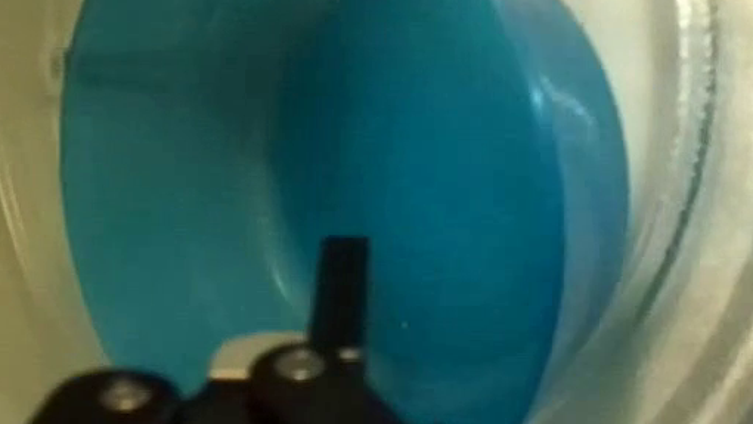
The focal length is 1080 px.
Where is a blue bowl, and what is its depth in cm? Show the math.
Location: (334, 81)
Edge pixels: (65, 73), (626, 207)
Size in the image = sqrt((626 - 65)**2 + (207 - 73)**2) = 577 px
Physical size ~ 12.0 cm
Depth = focal length * physical size / size in the image = 1080 * 12.0 / 577 = 22.5 cm
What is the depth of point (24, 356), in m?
0.347
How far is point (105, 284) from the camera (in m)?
0.236
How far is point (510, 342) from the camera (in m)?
0.216
